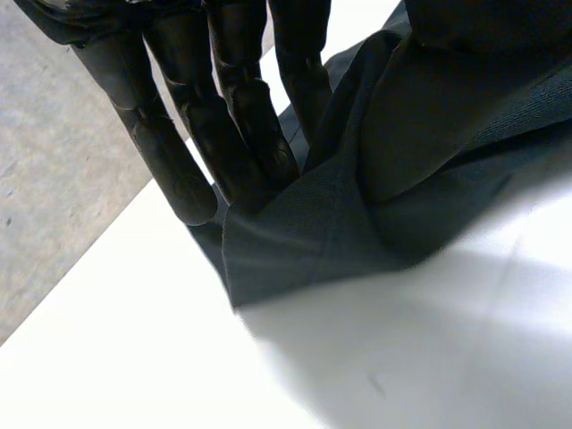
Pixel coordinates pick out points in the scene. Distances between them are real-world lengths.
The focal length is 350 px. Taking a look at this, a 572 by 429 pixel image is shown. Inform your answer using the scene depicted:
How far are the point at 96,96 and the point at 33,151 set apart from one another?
0.381 ft

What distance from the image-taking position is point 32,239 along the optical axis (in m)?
0.48

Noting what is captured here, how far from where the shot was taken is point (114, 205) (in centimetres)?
54.0

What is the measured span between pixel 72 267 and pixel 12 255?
0.07 metres

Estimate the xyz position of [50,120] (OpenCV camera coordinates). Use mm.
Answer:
(-329, -135, 484)

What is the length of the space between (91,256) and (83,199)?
9.4 centimetres

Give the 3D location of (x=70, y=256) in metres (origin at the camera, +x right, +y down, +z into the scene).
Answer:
(-0.317, 0.058, 0.509)

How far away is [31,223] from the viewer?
0.48 metres

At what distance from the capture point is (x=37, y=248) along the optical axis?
485 mm

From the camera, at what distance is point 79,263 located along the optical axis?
490mm

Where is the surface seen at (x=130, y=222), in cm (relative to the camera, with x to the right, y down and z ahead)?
(-21.0, 0.6, 46.8)

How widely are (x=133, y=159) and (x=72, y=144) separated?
8.5 centimetres

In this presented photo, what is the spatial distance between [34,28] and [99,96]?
10.9 centimetres

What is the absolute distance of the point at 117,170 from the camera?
540 mm

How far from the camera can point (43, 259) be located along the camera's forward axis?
0.49m

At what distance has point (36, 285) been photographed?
487 mm

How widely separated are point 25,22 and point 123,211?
27.6 centimetres

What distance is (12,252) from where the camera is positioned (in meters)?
0.47
